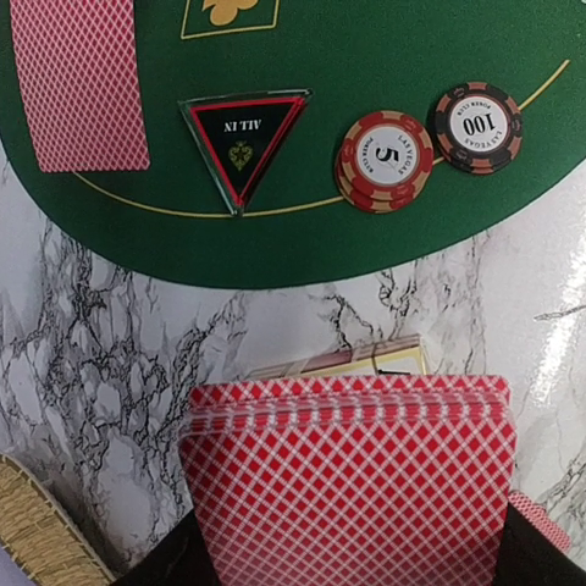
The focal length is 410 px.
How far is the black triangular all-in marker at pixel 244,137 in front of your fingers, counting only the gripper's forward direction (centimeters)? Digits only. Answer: 13.6
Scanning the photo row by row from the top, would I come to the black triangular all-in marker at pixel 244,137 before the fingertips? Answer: yes
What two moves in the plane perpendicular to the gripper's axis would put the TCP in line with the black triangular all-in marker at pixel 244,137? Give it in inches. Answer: 2.0 left and 3.2 up
